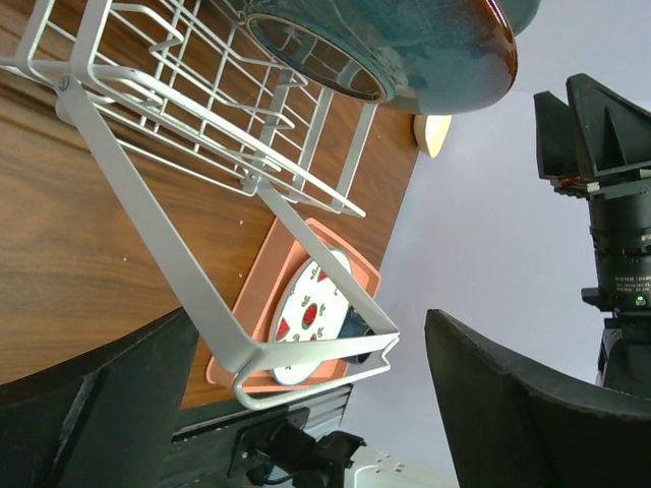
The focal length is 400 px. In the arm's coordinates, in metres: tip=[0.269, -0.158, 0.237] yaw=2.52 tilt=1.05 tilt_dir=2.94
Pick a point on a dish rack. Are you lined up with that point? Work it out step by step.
Dish rack: pixel (127, 121)
Where the gripper would land if lowered straight down: (18, 198)
Gap right in the image ~ 0.076 m
Gap up in the image ~ 0.038 m
Image right, in the arm's axes = (cos(yaw), sin(yaw)) = (cos(2.52), sin(2.52)) = (-0.813, 0.582)
Image up, in the arm's axes = (-sin(yaw), cos(yaw)) = (-0.582, -0.813)
Move = gap right * image right + gap up * image up = 0.076 * (-0.813, 0.582) + 0.038 * (-0.582, -0.813) = (-0.084, 0.013) m
Target = tip + move = (0.269, -0.158) + (-0.084, 0.013) = (0.185, -0.145) m
Length of the move = sqrt((-0.084)**2 + 0.013**2) = 0.085 m
Lined up (within 0.02 m)? 0.085 >= 0.02, so no
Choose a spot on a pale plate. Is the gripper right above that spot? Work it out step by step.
Pale plate: pixel (310, 312)
Where the gripper would land if lowered straight down: (18, 198)
Gap right in the image ~ 0.291 m
Gap up in the image ~ -0.263 m
Image right, in the arm's axes = (cos(yaw), sin(yaw)) = (cos(2.52), sin(2.52)) = (-0.813, 0.582)
Image up, in the arm's axes = (-sin(yaw), cos(yaw)) = (-0.582, -0.813)
Move = gap right * image right + gap up * image up = 0.291 * (-0.813, 0.582) + (-0.263) * (-0.582, -0.813) = (-0.084, 0.383) m
Target = tip + move = (0.269, -0.158) + (-0.084, 0.383) = (0.185, 0.225) m
Length of the move = sqrt((-0.084)**2 + 0.383**2) = 0.392 m
Lined up (within 0.02 m)? 0.392 >= 0.02, so no
